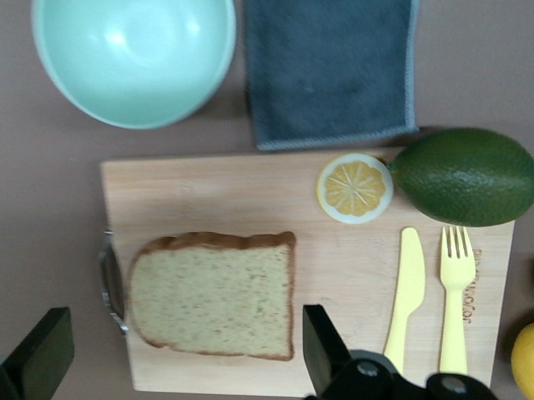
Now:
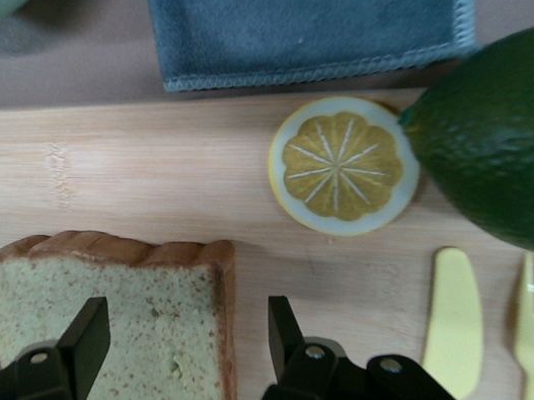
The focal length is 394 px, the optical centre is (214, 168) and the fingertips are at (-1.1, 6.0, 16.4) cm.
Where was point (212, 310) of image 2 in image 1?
[286, 270]
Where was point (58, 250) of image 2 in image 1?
[190, 244]
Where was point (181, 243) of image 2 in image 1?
[262, 235]
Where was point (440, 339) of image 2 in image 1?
[404, 278]
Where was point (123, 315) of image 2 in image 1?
[230, 280]
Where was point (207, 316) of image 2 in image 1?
[283, 274]
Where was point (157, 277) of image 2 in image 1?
[255, 254]
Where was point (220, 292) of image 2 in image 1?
[292, 259]
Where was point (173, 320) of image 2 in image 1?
[262, 279]
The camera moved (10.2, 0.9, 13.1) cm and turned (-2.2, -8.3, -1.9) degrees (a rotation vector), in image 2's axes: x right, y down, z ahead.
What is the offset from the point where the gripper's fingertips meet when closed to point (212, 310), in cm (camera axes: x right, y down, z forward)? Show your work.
Match in image 1: (286, 270)
Lens distortion: small
Without the rotation = (286, 270) rotated by (2.2, 8.3, 1.9) degrees = (343, 261)
Parallax in x = 343 - 212 = 131 px
Pixels from centre = 343 - 214 = 129 px
Depth = (focal length * move right - pixels from centre * move ahead) / parallax = (394 * 10.2 - 129 * 13.1) / 131 = (4018.8 - 1689.9) / 131 = 2328.9 / 131 = 17.8 cm
Right of the camera = (x - centre x) * depth / focal length = (212 - 214) * 17.8 / 394 = -0.1 cm
Down from the camera = (y - centre y) * depth / focal length = (310 - 168) * 17.8 / 394 = 6.4 cm
Offset = (right, down, depth) - fingertips = (-0.1, 6.4, 17.8) - (-1.1, 6.0, 16.4) = (1.0, 0.4, 1.4) cm
Would the fingertips close on that exact spot? maybe
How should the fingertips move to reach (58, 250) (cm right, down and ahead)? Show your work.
Match in image 1: (190, 244)
Lens distortion: small
Without the rotation = (190, 244) rotated by (2.2, 8.3, 1.9) degrees = (245, 229)
Parallax in x = 245 - 58 = 187 px
Pixels from centre = 245 - 214 = 31 px
Depth = (focal length * move right - pixels from centre * move ahead) / parallax = (394 * 10.2 - 31 * 13.1) / 187 = (4018.8 - 406.1) / 187 = 3612.7 / 187 = 19.3 cm
Right of the camera = (x - centre x) * depth / focal length = (58 - 214) * 19.3 / 394 = -7.6 cm
Down from the camera = (y - centre y) * depth / focal length = (250 - 168) * 19.3 / 394 = 4.0 cm
Offset = (right, down, depth) - fingertips = (-7.6, 4.0, 19.3) - (-1.1, 6.0, 16.4) = (-6.5, -2.0, 2.9) cm
Would the fingertips close on that exact spot? no
